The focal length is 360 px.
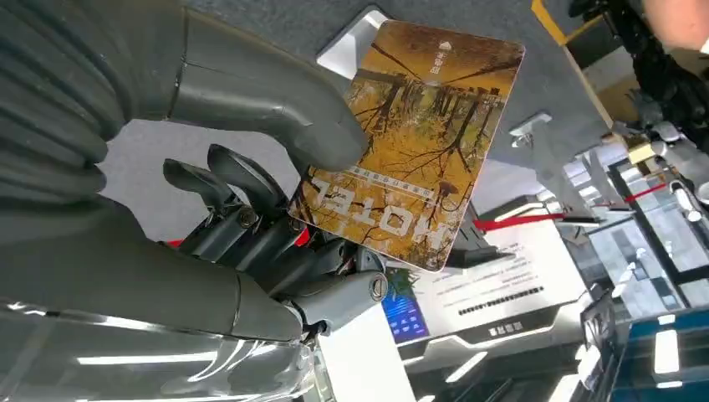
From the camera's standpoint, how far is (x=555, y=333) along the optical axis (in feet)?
21.508

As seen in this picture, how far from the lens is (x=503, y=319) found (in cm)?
714.2

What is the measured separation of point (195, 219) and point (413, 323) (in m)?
6.833

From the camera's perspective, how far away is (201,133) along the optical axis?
1.764m

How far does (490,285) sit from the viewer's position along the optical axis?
7301 millimetres

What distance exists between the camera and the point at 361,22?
1387mm

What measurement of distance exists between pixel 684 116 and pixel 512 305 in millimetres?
6265

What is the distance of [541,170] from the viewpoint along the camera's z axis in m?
3.058

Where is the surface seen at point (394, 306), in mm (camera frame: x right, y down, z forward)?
(928, 2452, 8625)

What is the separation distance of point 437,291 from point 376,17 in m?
7.321

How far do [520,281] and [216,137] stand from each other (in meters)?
6.691

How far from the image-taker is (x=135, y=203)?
7.022 feet

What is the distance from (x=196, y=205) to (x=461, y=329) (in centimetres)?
673.6

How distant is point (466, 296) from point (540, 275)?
153.7 centimetres

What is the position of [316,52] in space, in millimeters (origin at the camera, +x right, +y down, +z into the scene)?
(-162, -633, 1507)

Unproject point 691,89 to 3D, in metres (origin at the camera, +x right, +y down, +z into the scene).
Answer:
(1.404, -0.479, 1.496)

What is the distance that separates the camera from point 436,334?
8.011 metres

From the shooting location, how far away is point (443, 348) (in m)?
7.897
